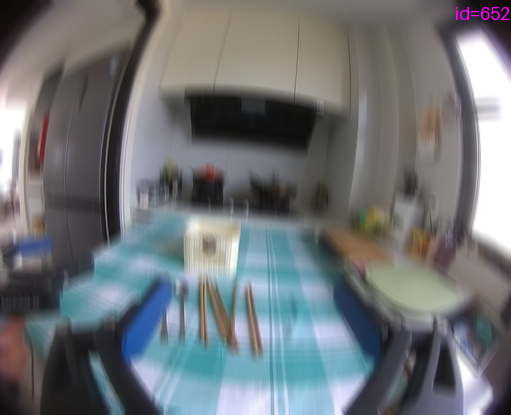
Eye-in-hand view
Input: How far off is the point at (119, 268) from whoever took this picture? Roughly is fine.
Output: 472mm
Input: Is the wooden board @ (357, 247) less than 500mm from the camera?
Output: no
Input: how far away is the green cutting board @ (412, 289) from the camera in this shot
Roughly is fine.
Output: 384mm
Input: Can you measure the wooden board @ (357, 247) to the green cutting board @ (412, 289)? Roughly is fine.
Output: 307mm
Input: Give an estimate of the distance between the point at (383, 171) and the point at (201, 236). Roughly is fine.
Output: 1053mm
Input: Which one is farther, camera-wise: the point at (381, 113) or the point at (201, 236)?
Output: the point at (381, 113)
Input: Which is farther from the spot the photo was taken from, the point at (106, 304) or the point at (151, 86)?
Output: the point at (151, 86)
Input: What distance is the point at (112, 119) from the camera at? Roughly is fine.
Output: 753mm
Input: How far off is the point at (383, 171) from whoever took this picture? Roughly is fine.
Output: 940mm
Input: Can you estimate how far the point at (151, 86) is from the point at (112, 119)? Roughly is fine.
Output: 315mm
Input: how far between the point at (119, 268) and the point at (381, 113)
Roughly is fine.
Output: 1511mm
